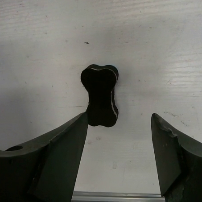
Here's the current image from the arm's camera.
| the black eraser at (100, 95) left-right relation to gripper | Left. |
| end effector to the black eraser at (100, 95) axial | 0.045 m. |
